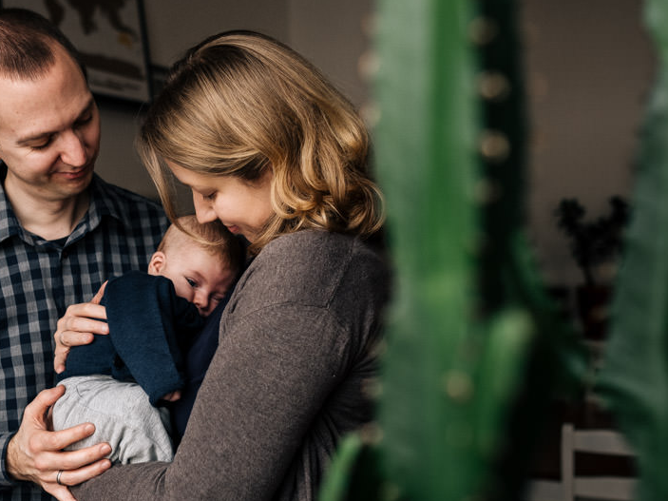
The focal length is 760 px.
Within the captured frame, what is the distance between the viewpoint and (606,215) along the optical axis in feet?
14.6

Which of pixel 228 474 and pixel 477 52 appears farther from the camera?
pixel 228 474

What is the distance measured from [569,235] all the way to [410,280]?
13.3ft

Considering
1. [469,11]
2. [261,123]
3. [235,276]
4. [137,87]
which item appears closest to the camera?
[469,11]

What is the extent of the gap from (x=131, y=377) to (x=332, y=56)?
3865mm

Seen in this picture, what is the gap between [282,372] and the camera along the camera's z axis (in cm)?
87

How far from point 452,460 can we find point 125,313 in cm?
112

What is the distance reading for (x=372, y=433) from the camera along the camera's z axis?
0.35 m

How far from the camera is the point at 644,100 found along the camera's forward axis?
0.31 m

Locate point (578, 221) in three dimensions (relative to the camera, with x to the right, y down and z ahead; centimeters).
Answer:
(137, -16, 437)

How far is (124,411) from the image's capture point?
1214 millimetres

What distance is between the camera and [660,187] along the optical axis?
0.29 meters

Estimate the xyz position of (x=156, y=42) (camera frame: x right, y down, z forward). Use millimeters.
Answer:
(-862, -1010, 3639)

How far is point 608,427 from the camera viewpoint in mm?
2632

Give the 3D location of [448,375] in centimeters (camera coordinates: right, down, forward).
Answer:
(4, 5, 28)

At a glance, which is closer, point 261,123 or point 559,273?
point 261,123

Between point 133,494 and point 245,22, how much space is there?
384 cm

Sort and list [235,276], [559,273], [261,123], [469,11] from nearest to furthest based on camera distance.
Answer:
[469,11], [261,123], [235,276], [559,273]

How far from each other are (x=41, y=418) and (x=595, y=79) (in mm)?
3999

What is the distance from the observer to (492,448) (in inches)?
10.8

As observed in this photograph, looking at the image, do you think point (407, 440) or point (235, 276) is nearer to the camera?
point (407, 440)

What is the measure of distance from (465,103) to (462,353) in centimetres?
9

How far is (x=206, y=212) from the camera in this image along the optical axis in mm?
1245
